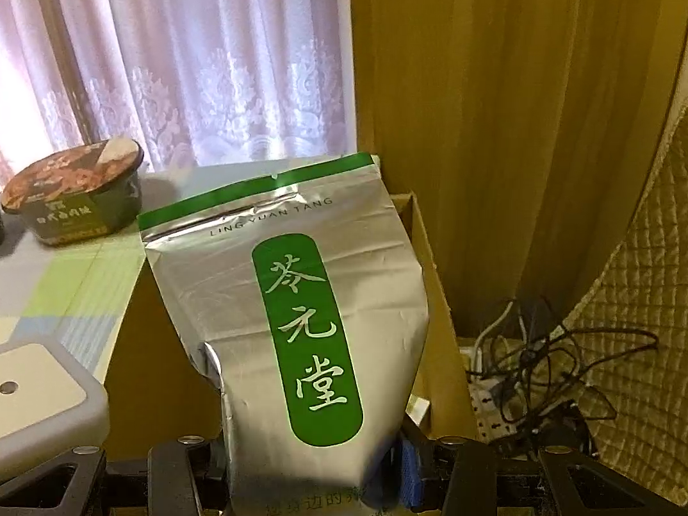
Input: With the gripper camera fixed, should the cardboard box near (x=160, y=400) be shifted right or left to centre it horizontally?
Output: right
Input: In the picture, would the green label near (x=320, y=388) be moved right or left to get to the cardboard box near (x=160, y=400)?
Output: left
Input: If the robot picked up the green label and carried it to the cardboard box near (x=160, y=400), would that object end up farther from the camera or closer to it than where it started?
Output: farther
Input: In this photo, would you say the foil pouch is down or up from the green label?
Output: up
Input: Imagine someone sliding the foil pouch over to the cardboard box near (x=160, y=400). Right or left, in the image?
Output: left
Input: If the cardboard box near (x=160, y=400) stays put, does the foil pouch need a nudge closer to the camera or farther from the camera to meet it?
Output: farther
Input: Is the green label less than 4 cm wide?
Output: yes
